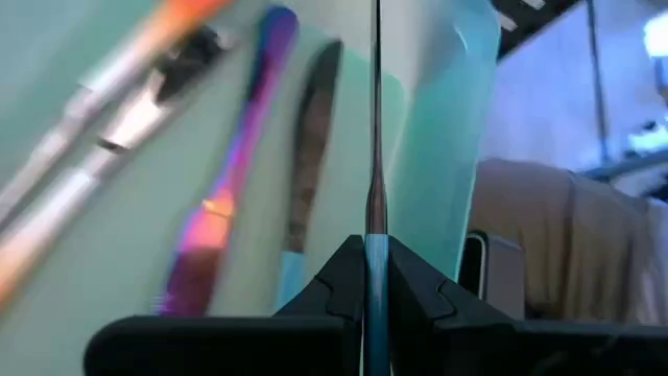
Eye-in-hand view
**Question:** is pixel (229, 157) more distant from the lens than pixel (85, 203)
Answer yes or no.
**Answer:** yes

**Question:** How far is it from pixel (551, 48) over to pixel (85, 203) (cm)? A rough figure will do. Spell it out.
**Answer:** two hundred one centimetres

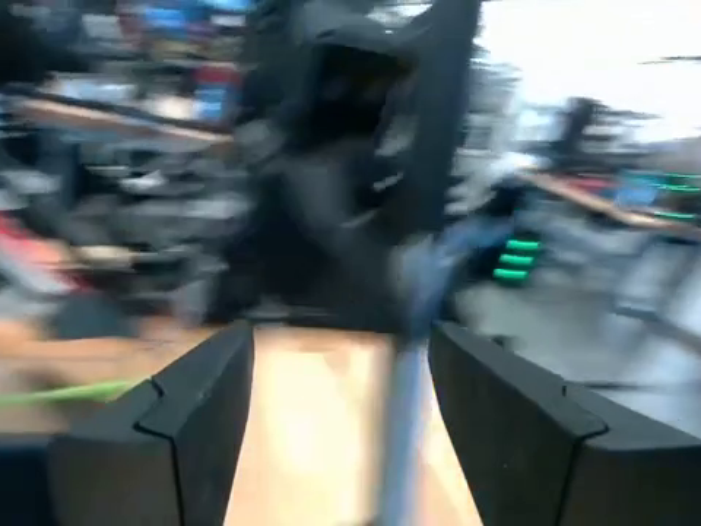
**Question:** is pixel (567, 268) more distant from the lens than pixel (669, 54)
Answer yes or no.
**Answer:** yes

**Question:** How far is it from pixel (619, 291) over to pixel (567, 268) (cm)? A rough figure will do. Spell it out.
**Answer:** forty-one centimetres

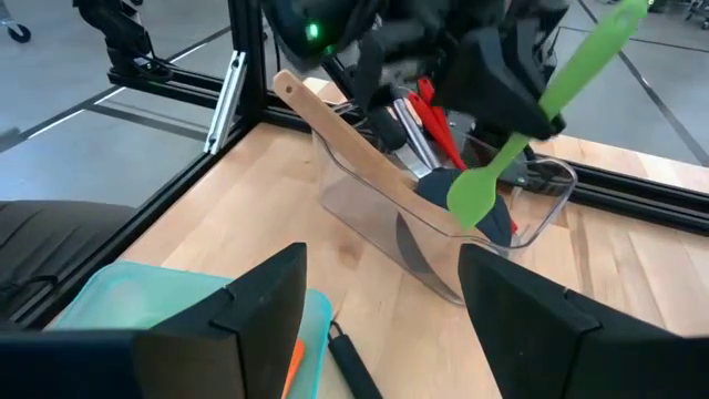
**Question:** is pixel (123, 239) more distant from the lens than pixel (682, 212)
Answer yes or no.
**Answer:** no

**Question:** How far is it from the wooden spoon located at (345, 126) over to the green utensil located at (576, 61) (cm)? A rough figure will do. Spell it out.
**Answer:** twenty-one centimetres

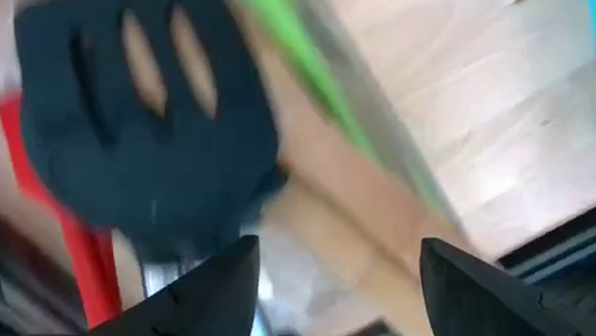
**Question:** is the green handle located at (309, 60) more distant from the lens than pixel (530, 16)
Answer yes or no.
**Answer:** no

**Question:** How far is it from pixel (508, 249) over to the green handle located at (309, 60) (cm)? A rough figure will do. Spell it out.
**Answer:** twenty centimetres

